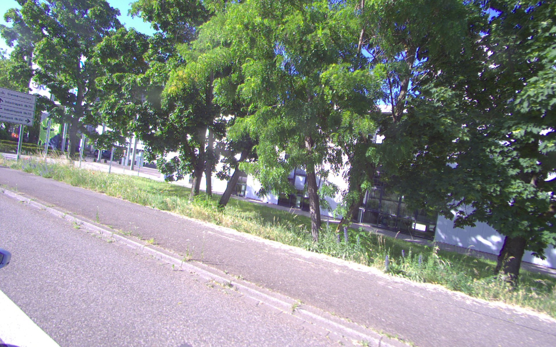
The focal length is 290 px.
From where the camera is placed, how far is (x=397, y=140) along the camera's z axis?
5.83 m

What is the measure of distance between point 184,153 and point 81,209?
6.03 metres

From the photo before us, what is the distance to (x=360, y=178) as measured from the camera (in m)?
7.00

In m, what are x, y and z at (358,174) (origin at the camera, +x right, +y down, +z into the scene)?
(2.01, -0.17, 7.22)

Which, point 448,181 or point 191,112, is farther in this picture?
point 191,112

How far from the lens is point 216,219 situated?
8126mm

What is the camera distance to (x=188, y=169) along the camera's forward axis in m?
13.7

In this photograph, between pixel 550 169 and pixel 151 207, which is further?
pixel 151 207

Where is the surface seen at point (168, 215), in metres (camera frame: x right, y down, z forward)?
(-3.21, 0.94, 8.26)

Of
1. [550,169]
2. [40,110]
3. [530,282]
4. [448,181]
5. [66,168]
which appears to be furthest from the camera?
[40,110]

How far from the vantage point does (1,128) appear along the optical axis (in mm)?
50742

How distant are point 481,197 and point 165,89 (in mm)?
6207

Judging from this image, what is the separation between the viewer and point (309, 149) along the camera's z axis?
8.31 metres

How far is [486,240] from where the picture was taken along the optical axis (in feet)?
55.3

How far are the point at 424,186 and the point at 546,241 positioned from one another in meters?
2.27

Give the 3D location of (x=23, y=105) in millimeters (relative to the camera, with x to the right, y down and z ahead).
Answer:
(-15098, -4276, 16866)

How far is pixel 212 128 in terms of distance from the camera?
10845mm

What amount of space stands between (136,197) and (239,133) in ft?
15.2

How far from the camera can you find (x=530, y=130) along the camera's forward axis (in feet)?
15.5

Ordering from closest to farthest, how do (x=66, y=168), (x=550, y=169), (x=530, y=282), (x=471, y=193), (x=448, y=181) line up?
(x=471, y=193) < (x=448, y=181) < (x=550, y=169) < (x=530, y=282) < (x=66, y=168)

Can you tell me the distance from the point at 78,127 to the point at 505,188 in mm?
23883

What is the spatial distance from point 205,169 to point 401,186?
9.21 m

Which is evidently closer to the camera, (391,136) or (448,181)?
(448,181)
